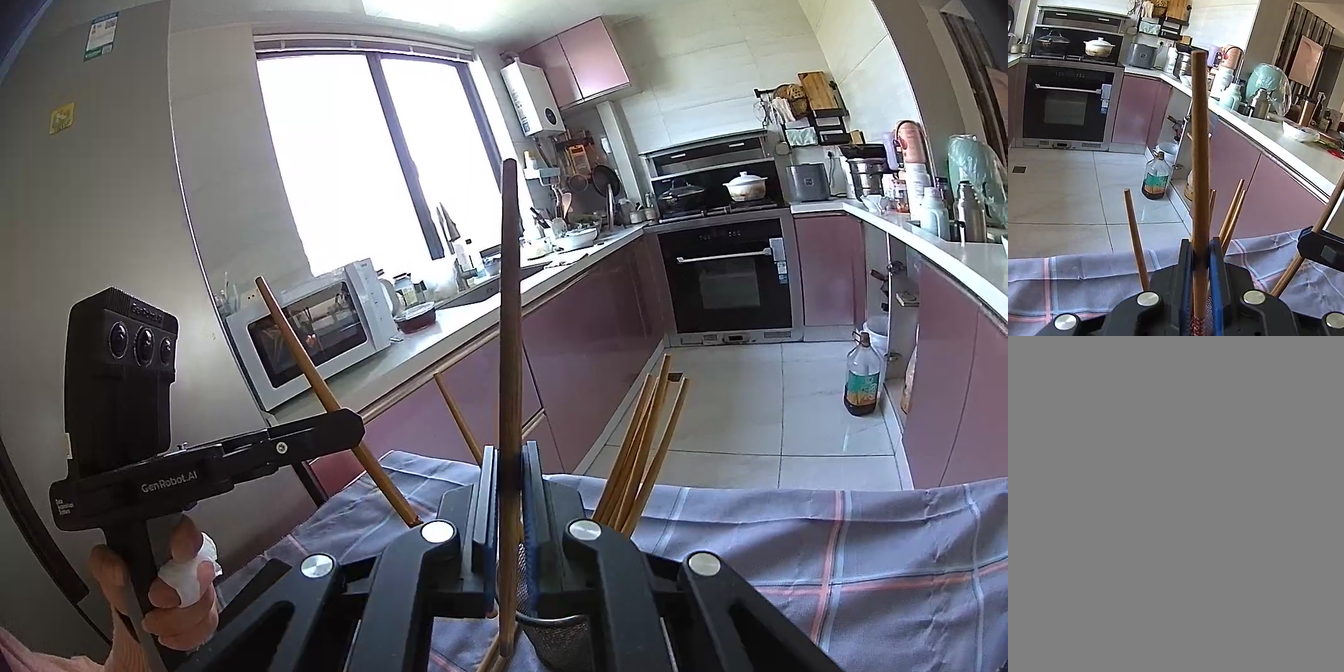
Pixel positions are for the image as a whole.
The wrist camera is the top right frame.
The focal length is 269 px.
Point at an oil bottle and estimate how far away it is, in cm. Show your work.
Position in the image: (1156, 181)
Edges: (1152, 199), (1162, 151)
Apparent span = sqrt((1162 - 1152)**2 + (199 - 151)**2) = 49 px
Real span ~ 35.5 cm
Depth = focal length * real span / apparent span = 269 * 35.5 / 49 = 194.9 cm
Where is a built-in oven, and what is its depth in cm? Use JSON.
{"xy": [1066, 109], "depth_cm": 202.6}
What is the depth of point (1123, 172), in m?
2.145
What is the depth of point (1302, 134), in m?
1.120
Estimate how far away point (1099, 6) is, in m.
2.109
